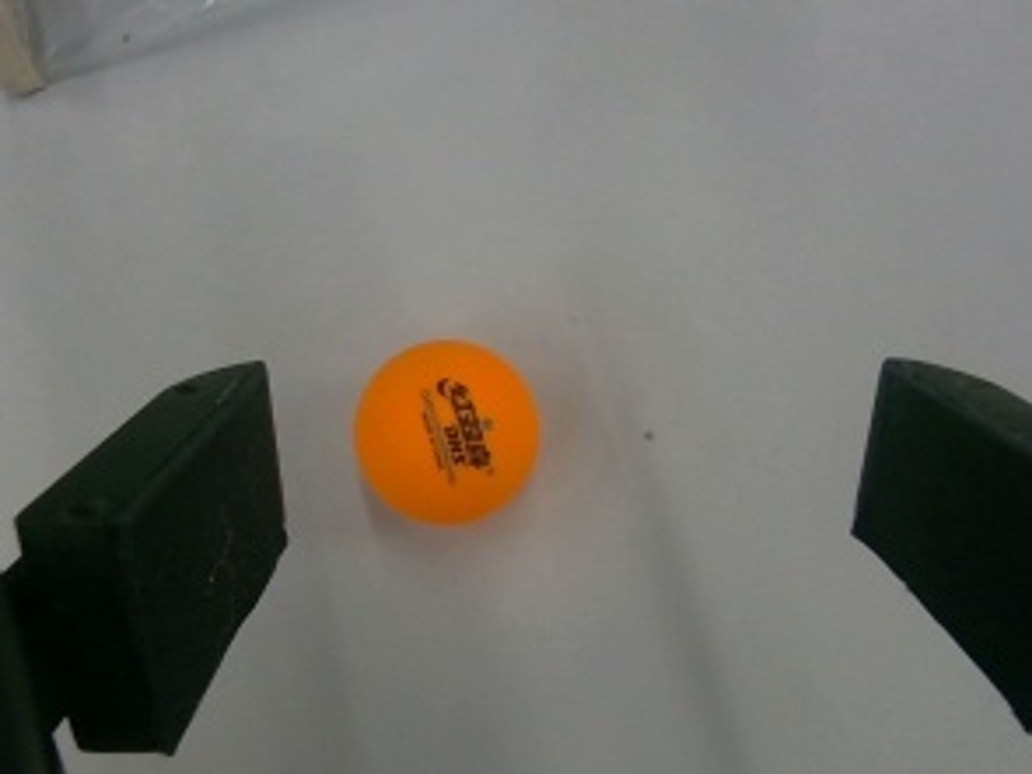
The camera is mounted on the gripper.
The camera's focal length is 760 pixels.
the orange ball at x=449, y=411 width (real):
1.5 in
